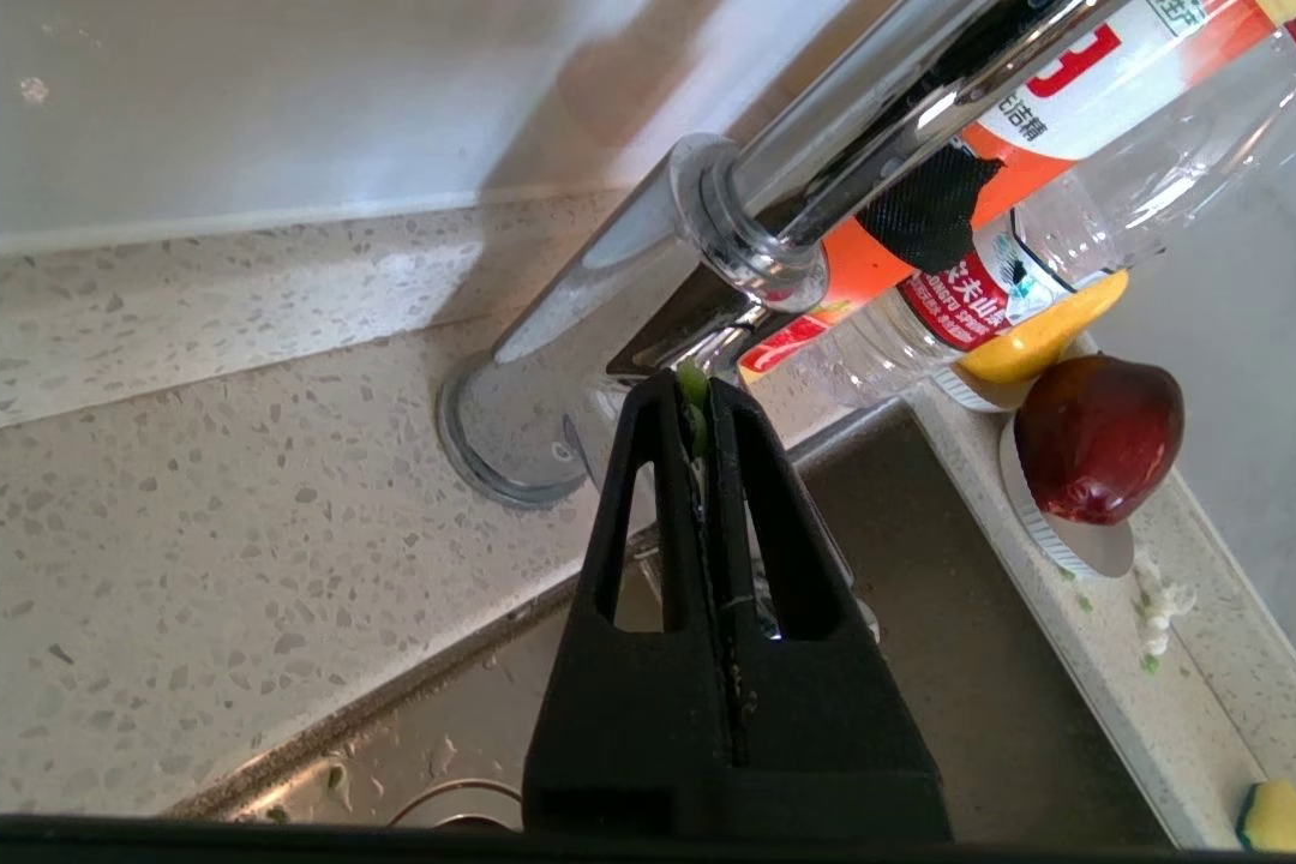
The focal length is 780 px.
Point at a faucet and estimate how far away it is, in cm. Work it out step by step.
Pixel: (694, 274)
Edge pixels: (693, 136), (825, 271)
Apparent size = sqrt((825 - 693)^2 + (271 - 136)^2) = 189 px
Actual size: about 4.1 cm
Distance from the camera = focal length * actual size / apparent size = 780 * 4.1 / 189 = 16.9 cm
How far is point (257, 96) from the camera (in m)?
0.14
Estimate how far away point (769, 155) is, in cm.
15.2
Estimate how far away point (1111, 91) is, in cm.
18.5
